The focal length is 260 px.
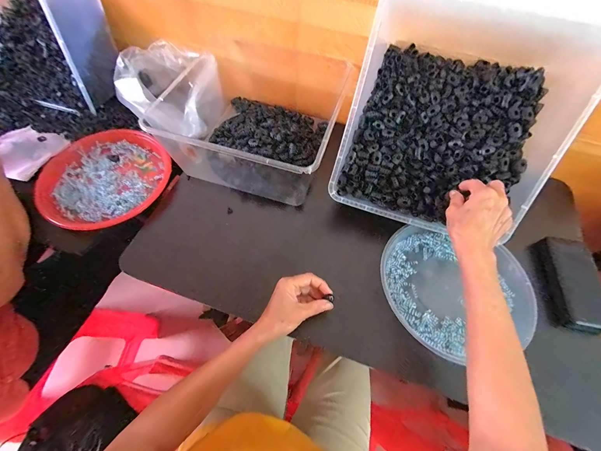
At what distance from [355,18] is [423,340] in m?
0.547

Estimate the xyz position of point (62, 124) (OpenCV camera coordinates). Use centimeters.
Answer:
(-56.3, -23.9, 61.4)

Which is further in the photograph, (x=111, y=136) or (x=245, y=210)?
(x=111, y=136)

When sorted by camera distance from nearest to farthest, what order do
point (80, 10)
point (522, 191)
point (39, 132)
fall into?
point (522, 191) → point (80, 10) → point (39, 132)

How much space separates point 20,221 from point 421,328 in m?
0.736

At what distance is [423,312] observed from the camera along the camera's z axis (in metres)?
0.421

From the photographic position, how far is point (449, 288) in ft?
1.466

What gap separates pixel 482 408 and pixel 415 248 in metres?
0.257

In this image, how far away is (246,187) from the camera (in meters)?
0.514

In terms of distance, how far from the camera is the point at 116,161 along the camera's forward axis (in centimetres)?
55.4

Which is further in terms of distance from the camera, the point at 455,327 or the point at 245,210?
the point at 245,210

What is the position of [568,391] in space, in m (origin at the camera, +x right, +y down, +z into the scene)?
(0.446, 0.277, 0.434)

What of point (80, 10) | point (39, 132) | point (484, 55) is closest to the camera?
point (484, 55)

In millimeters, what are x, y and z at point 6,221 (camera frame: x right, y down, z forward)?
(-527, -8, 466)

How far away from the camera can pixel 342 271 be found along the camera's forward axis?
607mm

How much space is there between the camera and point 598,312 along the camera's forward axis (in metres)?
0.401

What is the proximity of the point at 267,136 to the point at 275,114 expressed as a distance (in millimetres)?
103

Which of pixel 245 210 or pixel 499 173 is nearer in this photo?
pixel 499 173

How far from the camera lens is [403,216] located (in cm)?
44.5

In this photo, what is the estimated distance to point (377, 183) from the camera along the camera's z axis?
450 mm

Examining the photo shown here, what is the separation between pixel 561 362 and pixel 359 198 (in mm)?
462

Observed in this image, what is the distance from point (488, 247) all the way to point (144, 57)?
0.776 metres

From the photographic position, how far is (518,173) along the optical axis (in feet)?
1.323
